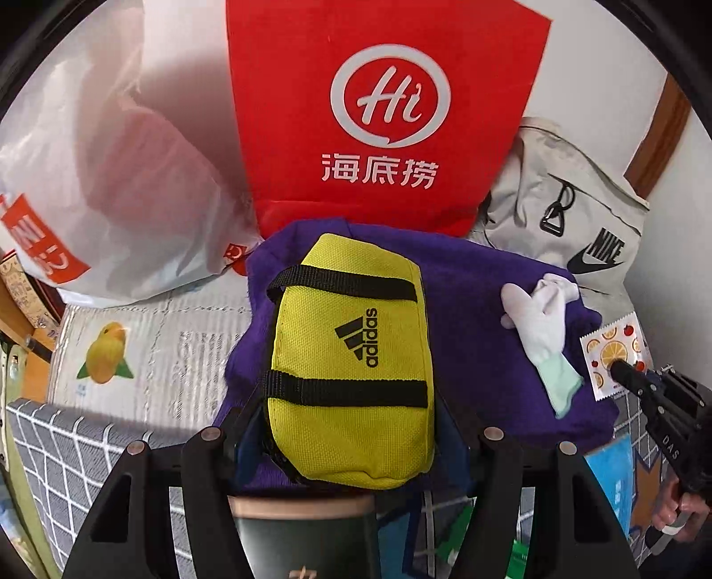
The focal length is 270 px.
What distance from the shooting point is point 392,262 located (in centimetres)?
12.6

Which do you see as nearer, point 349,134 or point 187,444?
point 187,444

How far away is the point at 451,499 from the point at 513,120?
304mm

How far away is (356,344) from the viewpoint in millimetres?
103

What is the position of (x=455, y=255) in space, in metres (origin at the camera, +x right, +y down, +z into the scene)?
(0.102, -0.053, 0.253)

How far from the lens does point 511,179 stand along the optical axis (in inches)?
9.45

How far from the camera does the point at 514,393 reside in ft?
0.675

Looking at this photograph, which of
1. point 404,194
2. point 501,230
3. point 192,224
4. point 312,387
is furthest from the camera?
point 501,230

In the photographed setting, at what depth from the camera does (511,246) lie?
0.897 feet

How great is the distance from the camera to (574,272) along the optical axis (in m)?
0.260

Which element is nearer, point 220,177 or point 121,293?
point 121,293

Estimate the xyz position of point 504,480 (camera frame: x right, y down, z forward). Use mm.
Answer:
(40, 44, 52)

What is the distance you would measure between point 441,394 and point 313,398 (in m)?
0.046

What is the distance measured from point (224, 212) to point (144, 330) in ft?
0.448

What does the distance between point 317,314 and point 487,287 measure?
218 mm

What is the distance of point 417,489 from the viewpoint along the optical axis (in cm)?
16.5

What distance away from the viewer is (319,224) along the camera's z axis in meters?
0.237

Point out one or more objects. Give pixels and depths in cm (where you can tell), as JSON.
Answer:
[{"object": "red paper carrier bag", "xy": [383, 116], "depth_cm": 16.0}, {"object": "white plastic shopping bag", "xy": [111, 178]}]
